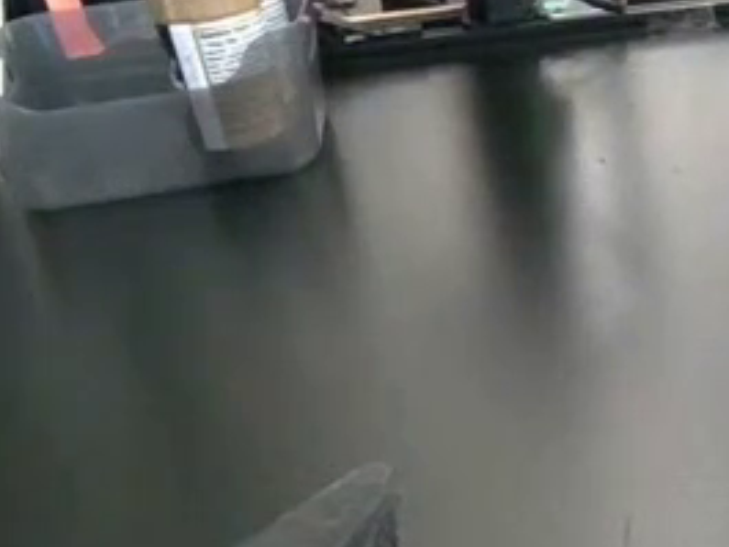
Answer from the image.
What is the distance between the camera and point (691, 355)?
0.323m
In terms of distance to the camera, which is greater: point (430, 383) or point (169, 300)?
point (169, 300)
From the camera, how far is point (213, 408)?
0.358m
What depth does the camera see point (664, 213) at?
0.432m
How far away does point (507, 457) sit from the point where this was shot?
0.296m
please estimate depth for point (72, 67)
0.676m
